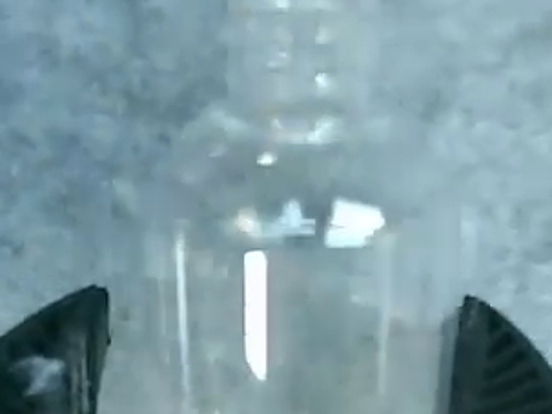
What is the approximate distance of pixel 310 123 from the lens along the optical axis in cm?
11.7

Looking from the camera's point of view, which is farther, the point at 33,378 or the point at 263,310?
the point at 263,310

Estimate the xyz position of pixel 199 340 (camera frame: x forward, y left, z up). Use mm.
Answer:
(126, 12, -20)

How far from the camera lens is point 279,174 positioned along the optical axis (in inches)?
4.65

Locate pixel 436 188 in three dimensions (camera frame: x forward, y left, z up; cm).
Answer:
(12.8, -2.4, 0.3)

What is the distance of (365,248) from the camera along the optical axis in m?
0.124

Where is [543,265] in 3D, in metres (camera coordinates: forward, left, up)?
(0.138, -0.042, -0.009)

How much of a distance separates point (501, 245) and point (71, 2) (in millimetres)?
76

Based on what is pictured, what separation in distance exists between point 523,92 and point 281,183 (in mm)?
39

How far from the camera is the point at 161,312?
12.5 cm

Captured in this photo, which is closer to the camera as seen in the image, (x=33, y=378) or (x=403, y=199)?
(x=33, y=378)

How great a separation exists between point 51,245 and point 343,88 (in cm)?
5.1

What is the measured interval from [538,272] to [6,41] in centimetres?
9.1

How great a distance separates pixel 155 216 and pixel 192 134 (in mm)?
14

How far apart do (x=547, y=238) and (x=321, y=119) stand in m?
0.044

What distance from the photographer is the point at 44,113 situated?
0.118m

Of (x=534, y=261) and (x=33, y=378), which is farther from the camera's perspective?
(x=534, y=261)

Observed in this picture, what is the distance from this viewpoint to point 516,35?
12.2 cm

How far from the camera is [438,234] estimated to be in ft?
0.423

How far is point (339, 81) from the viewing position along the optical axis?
11.8 centimetres

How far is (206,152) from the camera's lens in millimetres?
119
